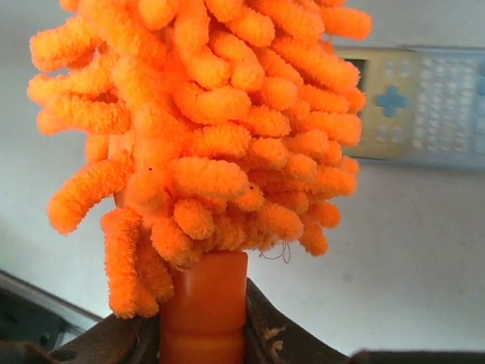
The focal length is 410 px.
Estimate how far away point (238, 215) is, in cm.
10.7
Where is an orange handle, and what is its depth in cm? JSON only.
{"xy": [201, 358], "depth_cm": 10.6}
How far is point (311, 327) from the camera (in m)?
0.296
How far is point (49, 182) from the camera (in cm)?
34.9
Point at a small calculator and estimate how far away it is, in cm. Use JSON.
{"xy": [448, 107], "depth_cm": 27.1}
